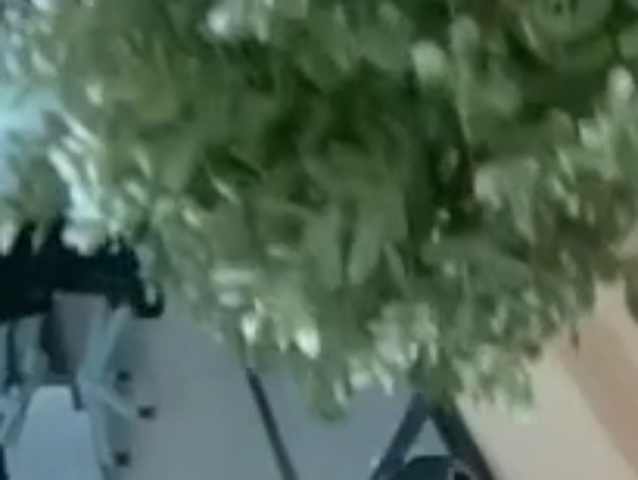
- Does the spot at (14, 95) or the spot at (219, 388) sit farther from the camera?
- The spot at (219, 388).
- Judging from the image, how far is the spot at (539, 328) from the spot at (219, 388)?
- 3035 millimeters.
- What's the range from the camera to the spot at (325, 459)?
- 2506 millimeters.
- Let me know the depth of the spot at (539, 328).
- 196 millimeters.
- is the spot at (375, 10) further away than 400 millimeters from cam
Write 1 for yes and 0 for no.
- 0
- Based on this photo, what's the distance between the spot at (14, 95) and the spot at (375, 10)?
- 73 millimeters.
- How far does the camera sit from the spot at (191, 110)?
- 183 millimeters.
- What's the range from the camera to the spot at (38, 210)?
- 213 millimeters.
